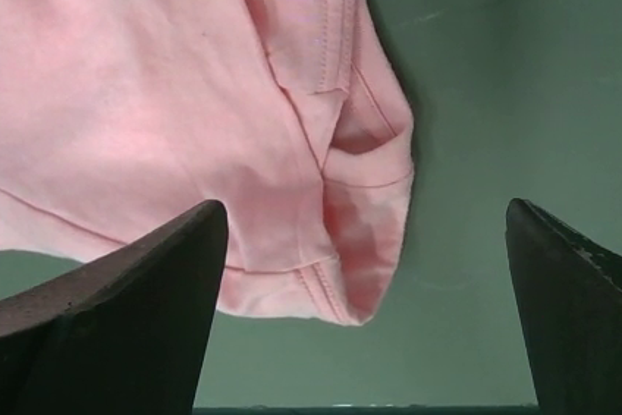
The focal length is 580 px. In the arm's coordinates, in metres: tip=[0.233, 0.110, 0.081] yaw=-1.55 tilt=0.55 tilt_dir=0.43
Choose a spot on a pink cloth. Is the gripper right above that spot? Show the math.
Pink cloth: at (143, 40)
Where the gripper would land: (409, 128)
Error right in the image: about -0.099 m
Error up in the image: about 0.026 m
Image right, in the arm's axes = (cos(yaw), sin(yaw)) = (cos(-1.55), sin(-1.55)) = (0.021, -1.000)
Image up, in the arm's axes = (-sin(yaw), cos(yaw)) = (1.000, 0.021)
Move = error right * image right + error up * image up = -0.099 * (0.021, -1.000) + 0.026 * (1.000, 0.021) = (0.024, 0.100) m
New position = tip + move = (0.233, 0.110) + (0.024, 0.100) = (0.257, 0.210) m
Distance to move = sqrt(0.024^2 + 0.100^2) = 0.103 m
Lined up (within 0.02 m)? 0.103 >= 0.02, so no
